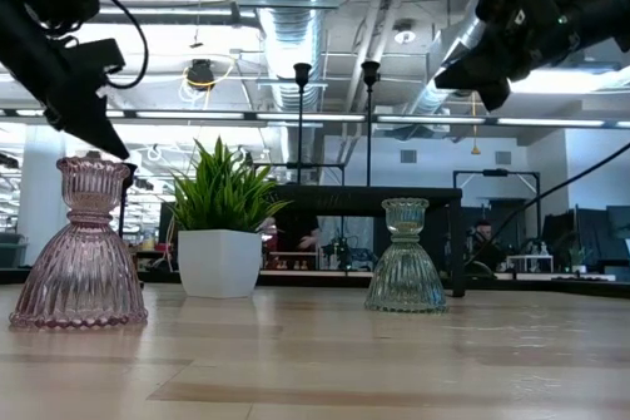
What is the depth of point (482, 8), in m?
0.489
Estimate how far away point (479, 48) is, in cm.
45.6
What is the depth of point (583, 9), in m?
0.432
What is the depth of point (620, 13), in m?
0.430
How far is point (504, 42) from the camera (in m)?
0.436
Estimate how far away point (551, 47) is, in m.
0.441
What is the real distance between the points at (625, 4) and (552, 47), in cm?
7.8
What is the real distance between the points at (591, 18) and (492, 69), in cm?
10.9
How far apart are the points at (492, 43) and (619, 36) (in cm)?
14.6
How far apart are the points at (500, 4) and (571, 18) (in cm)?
7.4
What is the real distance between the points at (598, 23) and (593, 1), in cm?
2.3
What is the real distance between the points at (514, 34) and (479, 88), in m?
0.069
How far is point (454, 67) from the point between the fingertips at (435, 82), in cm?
2.5
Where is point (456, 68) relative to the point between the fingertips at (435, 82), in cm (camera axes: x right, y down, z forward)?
2.0, -1.1, -1.4
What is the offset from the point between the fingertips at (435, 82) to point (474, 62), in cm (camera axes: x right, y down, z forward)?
3.8, -1.6, -1.9
